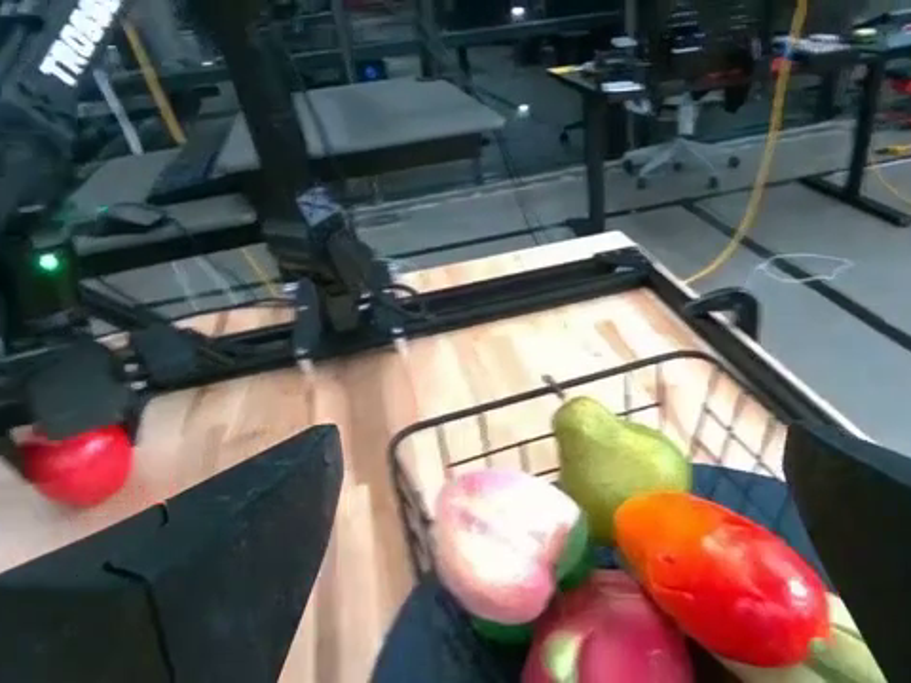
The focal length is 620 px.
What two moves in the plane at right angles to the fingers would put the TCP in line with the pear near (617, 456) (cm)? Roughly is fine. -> Right 5 cm, down 13 cm.
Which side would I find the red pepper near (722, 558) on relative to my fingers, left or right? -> Right.
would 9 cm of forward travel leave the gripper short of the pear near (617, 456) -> Yes.
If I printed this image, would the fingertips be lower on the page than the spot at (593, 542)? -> No.
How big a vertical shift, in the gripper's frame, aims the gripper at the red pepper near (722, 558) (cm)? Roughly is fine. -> Down 12 cm.
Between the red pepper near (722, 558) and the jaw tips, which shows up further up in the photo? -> The jaw tips.
